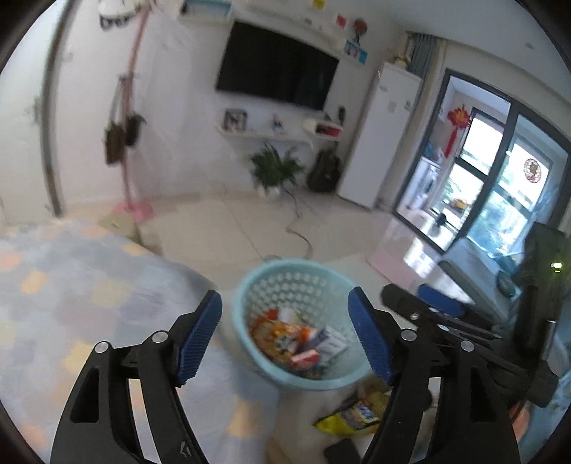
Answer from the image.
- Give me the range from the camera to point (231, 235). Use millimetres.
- The camera is 1440mm from point (231, 235).
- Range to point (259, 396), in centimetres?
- Looks like 17.7cm.
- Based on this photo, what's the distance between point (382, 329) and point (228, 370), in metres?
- ~0.159m
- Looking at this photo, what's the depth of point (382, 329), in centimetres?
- Somewhere near 7.7cm.
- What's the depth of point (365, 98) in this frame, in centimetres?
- About 198.9cm from the camera.
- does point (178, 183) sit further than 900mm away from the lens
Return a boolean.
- True
